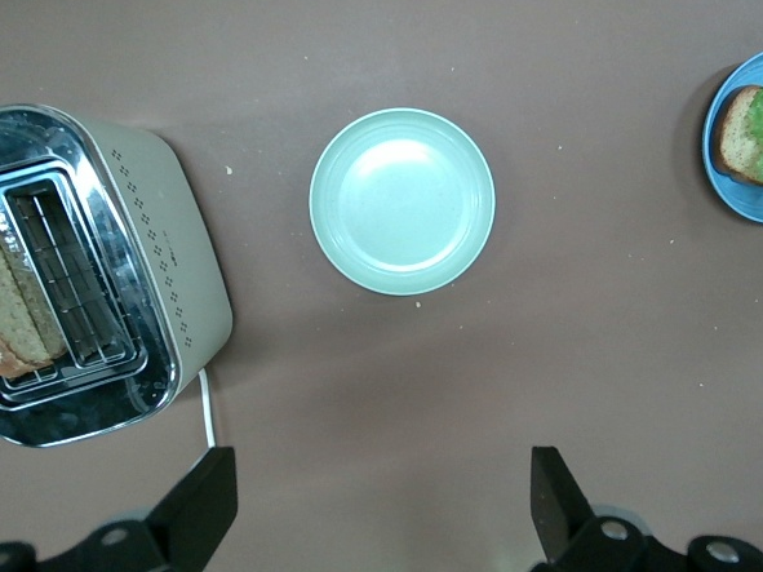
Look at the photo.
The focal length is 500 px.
To line the gripper up with the toaster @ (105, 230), it should move 21.6 cm to the left and 7.2 cm up.
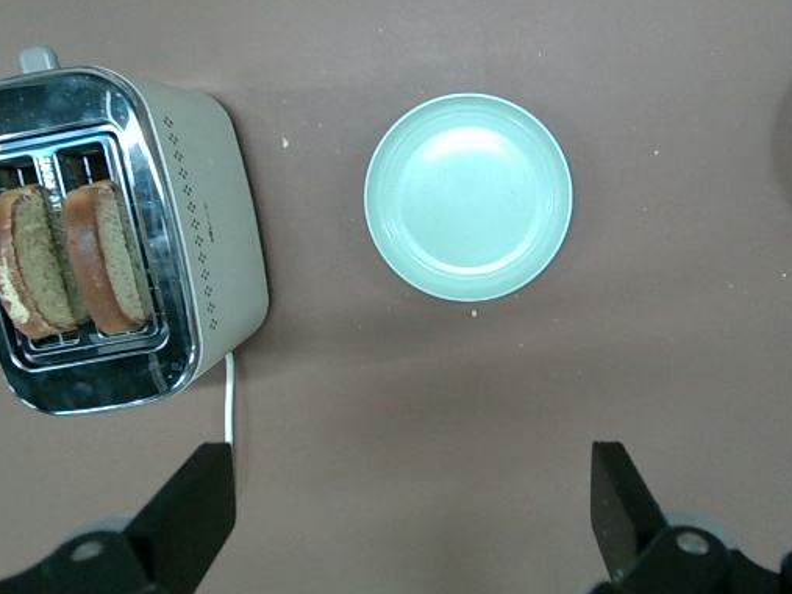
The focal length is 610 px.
To line the gripper up with the top bread slice @ (107, 261), it should move 22.1 cm to the left and 1.7 cm up.
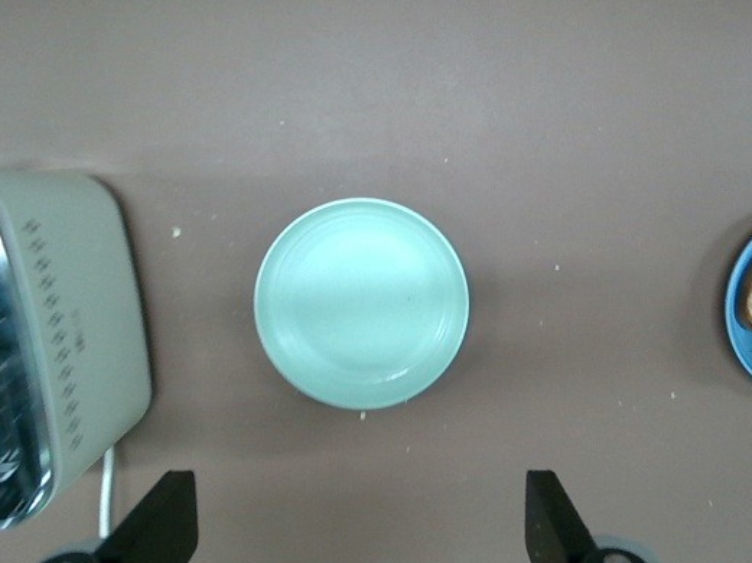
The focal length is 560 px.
To line the gripper up with the pale green plate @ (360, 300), it should move 2.7 cm to the left and 0.0 cm up.
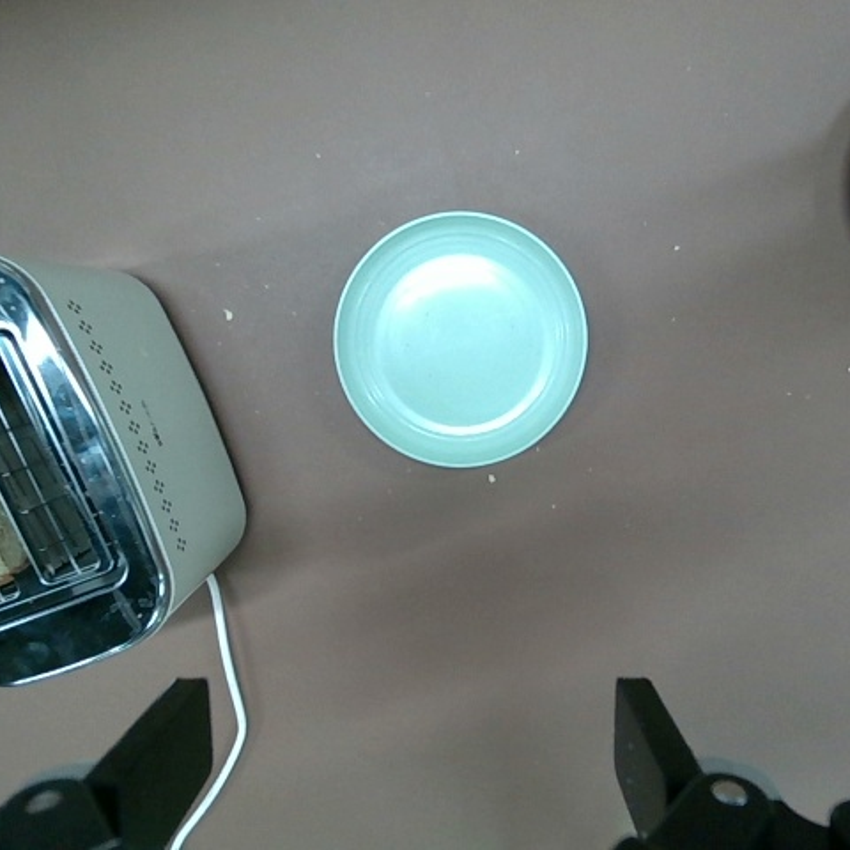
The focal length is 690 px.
To line the gripper up with the toaster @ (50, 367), it should move 21.7 cm to the left and 7.9 cm up.
